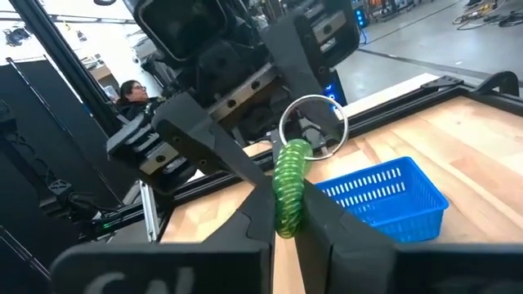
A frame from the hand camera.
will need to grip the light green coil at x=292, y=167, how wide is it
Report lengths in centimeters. Edge to edge, the light green coil at x=292, y=167 spans 1.1 centimeters.
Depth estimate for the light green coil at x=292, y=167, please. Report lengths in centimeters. The camera is separated from the light green coil at x=292, y=167 by 9.7 centimeters.
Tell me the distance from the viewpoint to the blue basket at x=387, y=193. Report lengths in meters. The blue basket at x=387, y=193 appears at a camera distance of 0.415 meters.
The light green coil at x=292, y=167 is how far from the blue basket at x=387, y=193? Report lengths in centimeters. In the real scene, the blue basket at x=387, y=193 and the light green coil at x=292, y=167 are separated by 37.4 centimeters, point to point.
